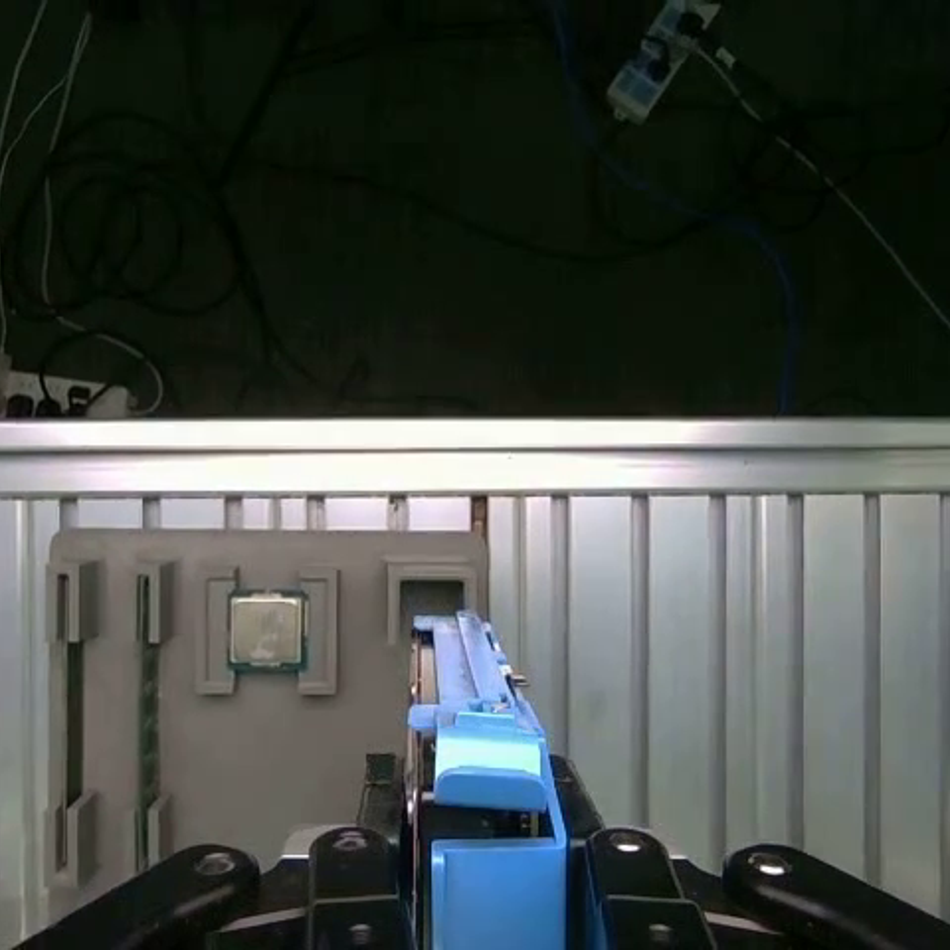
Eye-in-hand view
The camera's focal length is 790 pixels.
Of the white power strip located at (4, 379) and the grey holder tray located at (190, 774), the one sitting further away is the white power strip.
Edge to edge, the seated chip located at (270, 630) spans 3.5 cm.
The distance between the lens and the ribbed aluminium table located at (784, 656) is 38.9 cm.
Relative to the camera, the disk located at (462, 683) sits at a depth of 16.7 cm.
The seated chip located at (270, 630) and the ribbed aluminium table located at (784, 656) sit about 25.3 cm from each other.
